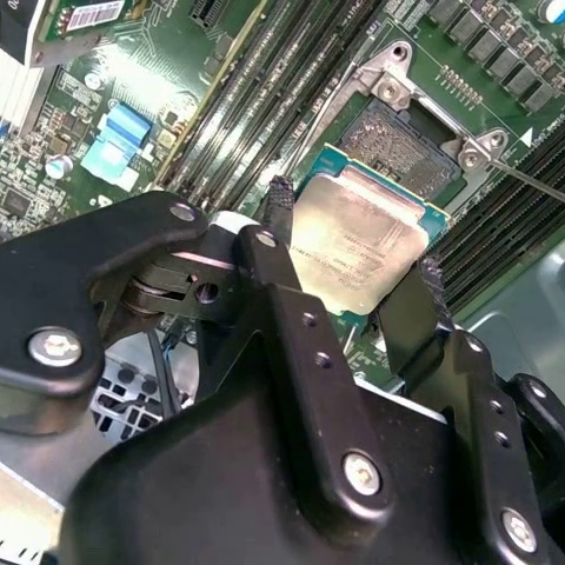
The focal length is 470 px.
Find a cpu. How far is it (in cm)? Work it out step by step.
Position in the image: (353, 241)
Endpoints: (293, 206), (406, 272)
Size in pixels = √((406 − 293)² + (272 − 206)²) = 131 px
Physical size ≈ 4.2 cm
Depth = focal length × physical size / size in pixels = 470 × 4.2 / 131 = 15.1 cm
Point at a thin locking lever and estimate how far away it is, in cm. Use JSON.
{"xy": [554, 192], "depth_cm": 20.2}
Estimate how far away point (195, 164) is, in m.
0.206
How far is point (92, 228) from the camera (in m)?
0.085
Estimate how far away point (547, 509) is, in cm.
9.5
